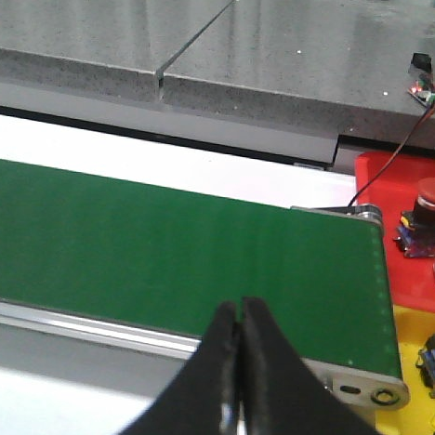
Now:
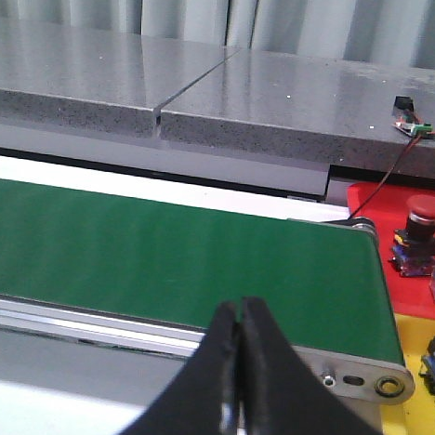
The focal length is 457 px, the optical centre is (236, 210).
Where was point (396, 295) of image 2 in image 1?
[398, 278]
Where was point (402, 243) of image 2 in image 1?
[408, 226]
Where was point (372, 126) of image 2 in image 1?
[386, 93]
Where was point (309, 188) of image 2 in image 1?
[317, 155]
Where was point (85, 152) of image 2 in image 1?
[86, 113]
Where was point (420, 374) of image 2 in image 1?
[417, 365]
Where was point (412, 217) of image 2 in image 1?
[420, 201]
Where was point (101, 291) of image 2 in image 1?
[104, 294]
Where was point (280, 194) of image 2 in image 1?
[285, 161]
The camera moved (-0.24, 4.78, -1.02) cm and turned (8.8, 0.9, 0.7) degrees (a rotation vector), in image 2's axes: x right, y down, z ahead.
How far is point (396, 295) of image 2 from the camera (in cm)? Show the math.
Match in image 1: (398, 278)
Lens distortion: small
Corrected for the turn = (398, 278) rotated by (-8.8, -0.9, -0.7) degrees = (397, 349)
Disparity in y = 349 - 295 = 54 px
Pixels from centre = 349 - 210 = 139 px
Depth = (focal length * move down - pixels from centre * move ahead) / disparity = (457 * 4.78 - 139 * (-1.02)) / 54 = (2184.46 - (-141.78)) / 54 = 2326.24 / 54 = 43.1 cm
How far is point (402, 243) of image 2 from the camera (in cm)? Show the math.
Match in image 1: (408, 226)
Lens distortion: small
Corrected for the turn = (408, 226) rotated by (-8.8, -0.9, -0.7) degrees = (403, 295)
Disparity in y = 295 - 243 = 52 px
Pixels from centre = 295 - 210 = 85 px
Depth = (focal length * move down - pixels from centre * move ahead) / disparity = (457 * 4.78 - 85 * (-1.02)) / 52 = (2184.46 - (-86.7)) / 52 = 2271.16 / 52 = 43.7 cm
